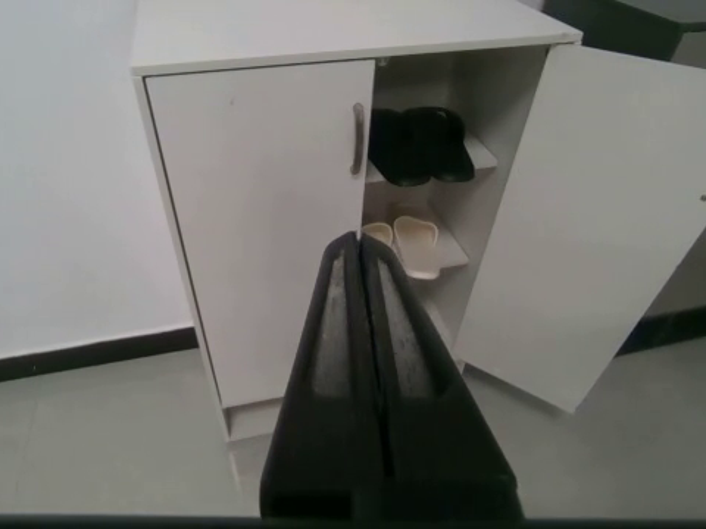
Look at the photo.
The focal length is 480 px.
Question: please estimate depth for the cabinet near (287, 37)
Answer: Around 0.461 m

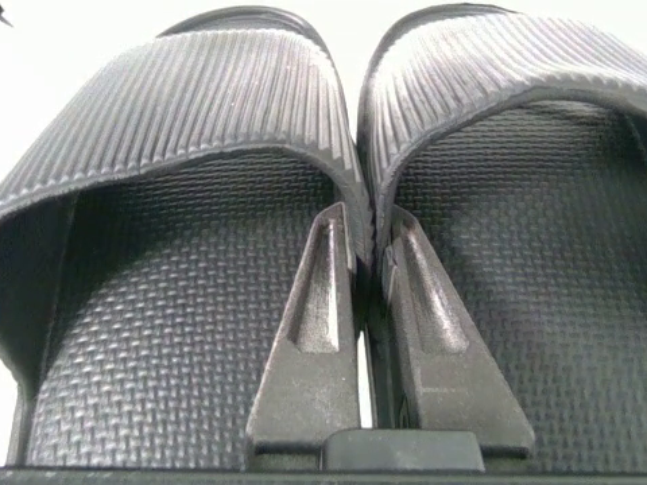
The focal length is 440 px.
Question: please estimate depth for the black slippers near (202, 270)
Answer: Around 0.163 m

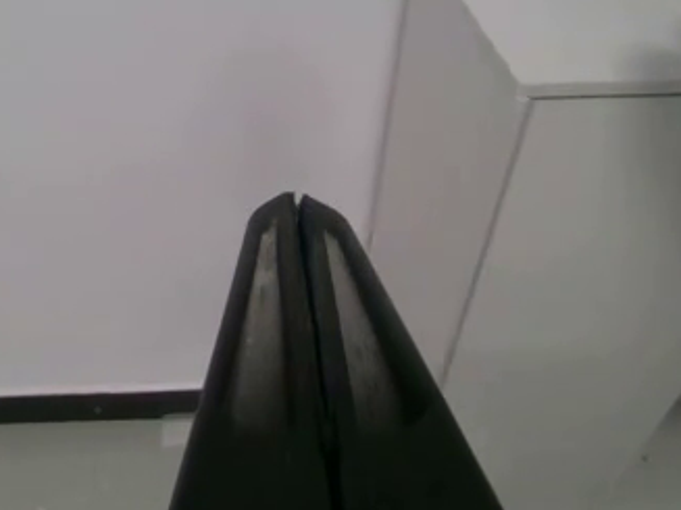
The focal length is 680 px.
Question: please estimate depth for the cabinet near (621, 9)
Answer: Around 0.443 m

